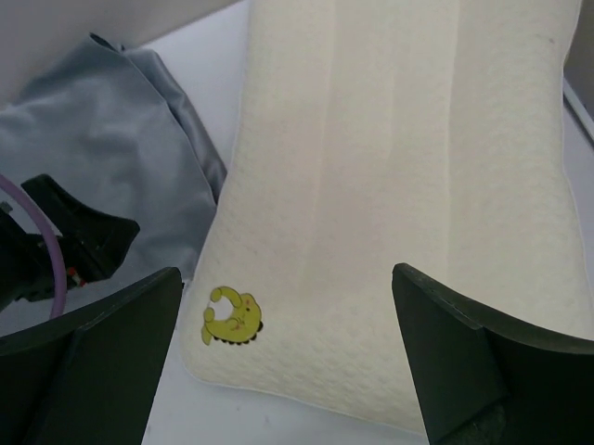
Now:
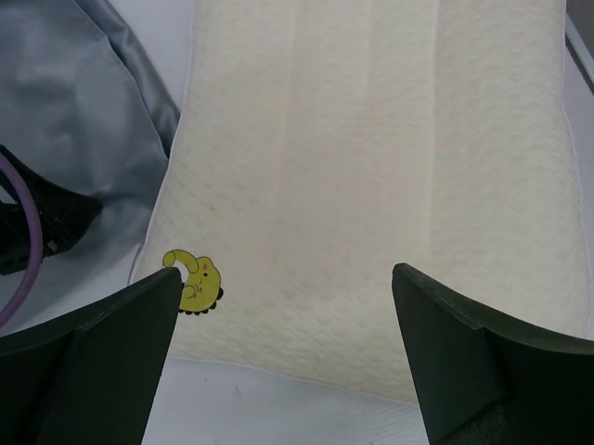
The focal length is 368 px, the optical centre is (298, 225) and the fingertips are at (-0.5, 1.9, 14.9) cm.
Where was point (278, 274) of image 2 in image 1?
[311, 310]
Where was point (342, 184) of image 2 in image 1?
[369, 230]
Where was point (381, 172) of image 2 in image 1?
[404, 220]
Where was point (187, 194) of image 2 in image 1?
[233, 238]
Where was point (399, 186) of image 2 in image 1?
[419, 235]
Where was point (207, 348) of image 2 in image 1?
[245, 376]
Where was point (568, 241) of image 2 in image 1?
[572, 289]
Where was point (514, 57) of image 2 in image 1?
[518, 128]
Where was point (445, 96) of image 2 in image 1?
[459, 157]
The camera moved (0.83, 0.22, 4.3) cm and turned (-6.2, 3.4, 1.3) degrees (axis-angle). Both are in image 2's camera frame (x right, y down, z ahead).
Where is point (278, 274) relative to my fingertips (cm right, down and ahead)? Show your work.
Match in image 1: (311, 310)
Lens distortion: small
Without the rotation = (311, 310) rotated by (6.2, -3.4, -1.3) degrees = (291, 269)
Disparity in x = 291 - 278 = 13 px
Pixels from centre = 291 - 298 = -7 px
Depth = (focal length * move right - pixels from centre * move ahead) / disparity = (368 * 0.83 - (-7) * 4.3) / 13 = (305.44 - (-30.1)) / 13 = 335.54 / 13 = 25.8 cm
Right of the camera = (x - centre x) * depth / focal length = (278 - 298) * 25.8 / 368 = -1.4 cm
Down from the camera = (y - centre y) * depth / focal length = (274 - 225) * 25.8 / 368 = 3.4 cm
From the fingertips = (right, down, depth) - fingertips = (-1.4, 3.4, 25.8) - (-0.5, 1.9, 14.9) = (-0.9, 1.5, 10.9) cm
If I closed now, would that point be between the fingertips? no
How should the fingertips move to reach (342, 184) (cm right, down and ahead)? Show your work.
Match in image 1: (369, 230)
Lens distortion: small
Without the rotation = (369, 230) rotated by (6.2, -3.4, -1.3) degrees = (346, 189)
Disparity in y = 189 - 184 = 5 px, too small to triangulate
Depth ≈ 27.6 cm
Right of the camera = (x - centre x) * depth / focal length = (342 - 298) * 27.6 / 368 = 3.3 cm
Down from the camera = (y - centre y) * depth / focal length = (184 - 225) * 27.6 / 368 = -3.1 cm
From the fingertips = (right, down, depth) - fingertips = (3.3, -3.1, 27.6) - (-0.5, 1.9, 14.9) = (3.8, -5.0, 12.7) cm
If I closed now, would that point be between the fingertips? no
